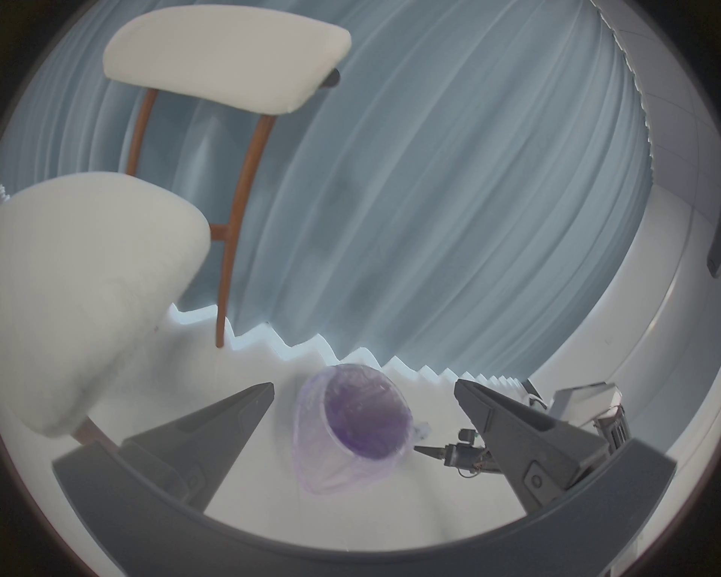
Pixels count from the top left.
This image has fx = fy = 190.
**What's the distance from my viewpoint to the surface at 329,129?**
That's 0.329 m.

**Estimate the camera's range to the surface at 388,346.**
Depth: 0.777 m.

**the surface at 506,373 or the surface at 238,226 nearer to camera**
I'd say the surface at 238,226.

